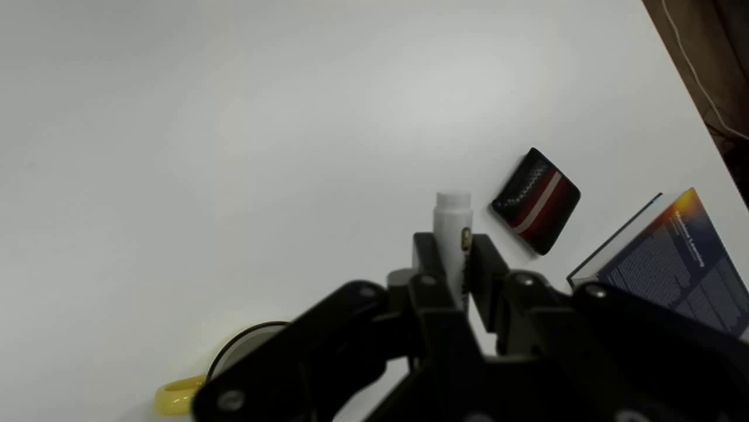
A lid slides in horizontally and hides the wallet only after hiding the yellow mug. From which side of the image does it enter: left or right?

Left

Should the operator aim the camera further right or left to frame the wallet in the middle?

Right

If this photo were printed on thin paper and viewed from the back against a light, which side would the yellow mug be on, left or right?

Right

If you slide a card upward over the picture from the bottom, which of the yellow mug or the wallet disappears sooner?

The yellow mug

If the yellow mug and the wallet were lined up directly in front of the lens without changing how far each is from it, which would stay fully visible, the wallet or the yellow mug?

The yellow mug

In top-left-origin pixel coordinates, would checking whether the y of the book exceeds the y of the yellow mug return true?

No

